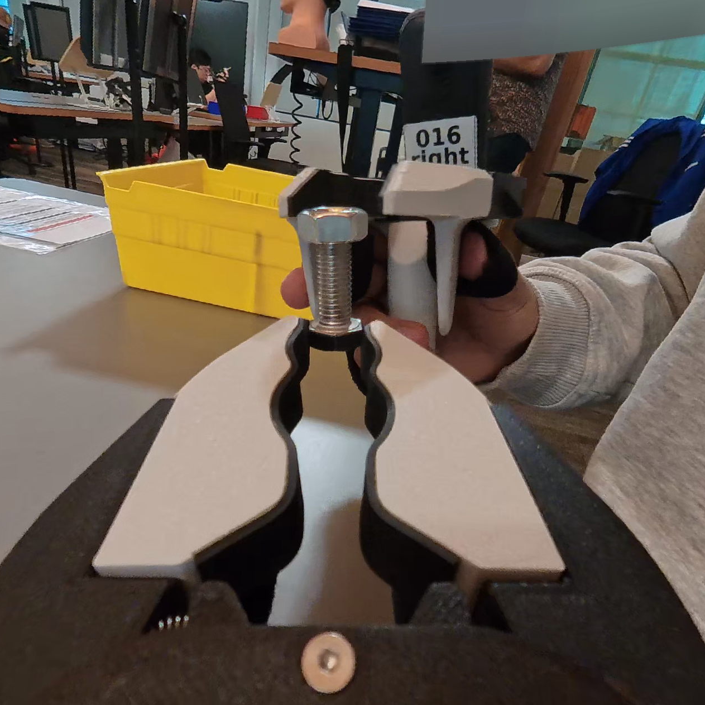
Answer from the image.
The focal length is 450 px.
Q1. Tell me whether the upright bolt at pixel (330, 273) is closer to the camera than the yellow bin at pixel (195, 238). Answer in JSON.
A1. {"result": true}

Q2. Tell me whether the nut at pixel (331, 326) is closer to the camera than the spot at (485, 444). Answer in JSON.
A2. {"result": false}

Q3. Tell me whether the spot at (455, 375) is closer to the camera than the spot at (307, 393). Answer in JSON.
A3. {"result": true}

Q4. Tell me whether the spot at (546, 308) is closer to the camera than the spot at (190, 12). Answer in JSON.
A4. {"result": true}

Q5. What's the camera's distance to the spot at (46, 502)? Answer in cm. Answer in JSON.
A5. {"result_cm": 20.5}

